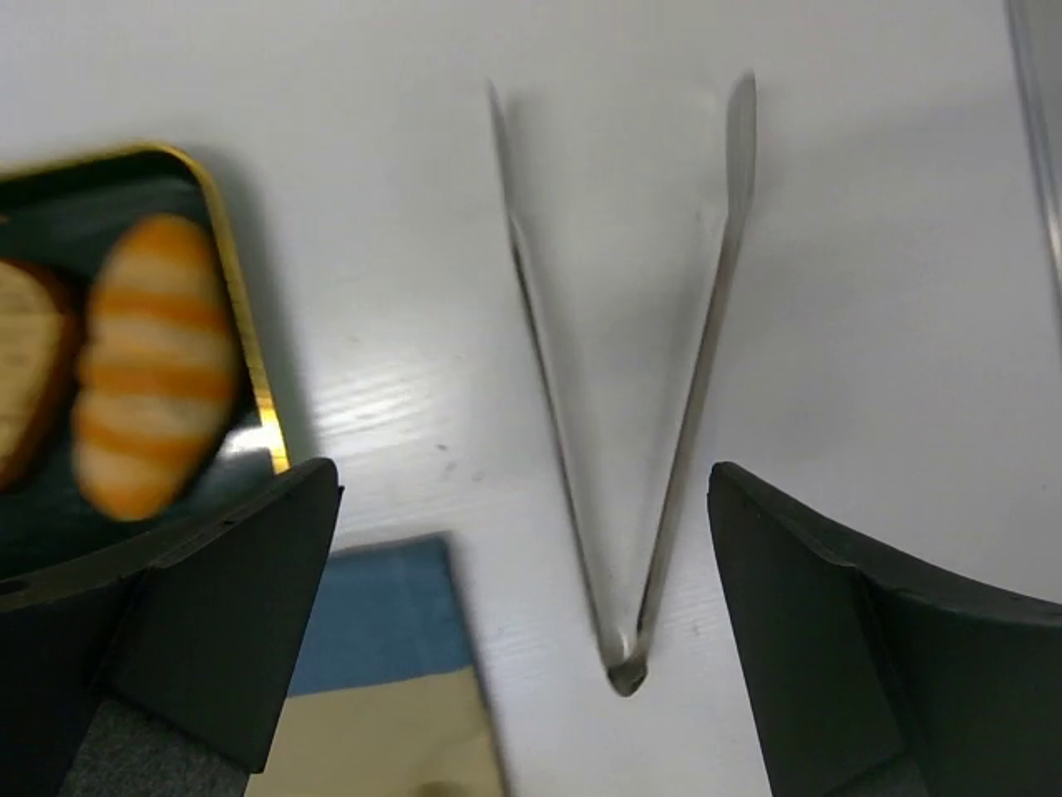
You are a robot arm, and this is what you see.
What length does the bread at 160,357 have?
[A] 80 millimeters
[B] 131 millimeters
B
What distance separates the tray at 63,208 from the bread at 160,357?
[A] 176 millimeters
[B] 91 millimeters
B
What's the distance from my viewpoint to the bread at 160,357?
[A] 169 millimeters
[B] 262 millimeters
B
